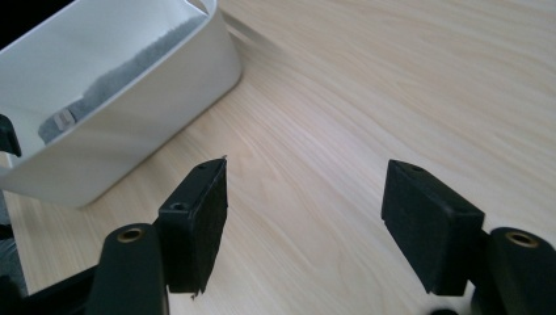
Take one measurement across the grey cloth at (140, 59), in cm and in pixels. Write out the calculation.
True span: about 21.3 cm
Endpoints: (40, 136), (199, 16)
Span in pixels = sqrt((199 - 40)^2 + (136 - 16)^2) = 199 px
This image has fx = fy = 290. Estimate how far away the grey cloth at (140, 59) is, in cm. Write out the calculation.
Depth = focal length * true span / span in pixels = 290 * 21.3 / 199 = 31.0 cm
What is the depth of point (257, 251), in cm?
25.1
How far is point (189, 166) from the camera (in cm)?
31.3
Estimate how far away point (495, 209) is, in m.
0.221
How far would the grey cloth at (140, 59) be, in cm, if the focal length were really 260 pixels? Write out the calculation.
Depth = focal length * true span / span in pixels = 260 * 21.3 / 199 = 27.8 cm
